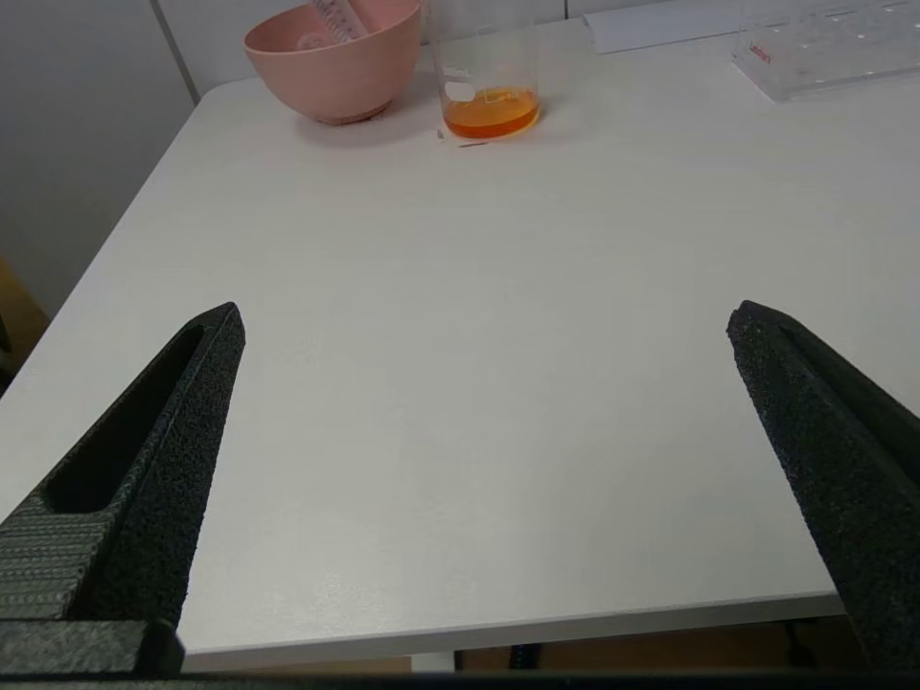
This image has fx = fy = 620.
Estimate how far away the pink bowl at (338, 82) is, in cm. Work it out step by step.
True size ~ 12.8 cm
Edge pixels: (251, 62), (415, 62)
Size in pixels = 415 - 251 = 164 px
Depth = focal length * true size / size in pixels = 620 * 12.8 / 164 = 48.4 cm
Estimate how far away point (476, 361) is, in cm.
30.2
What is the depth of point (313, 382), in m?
0.31
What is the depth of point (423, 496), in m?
0.25
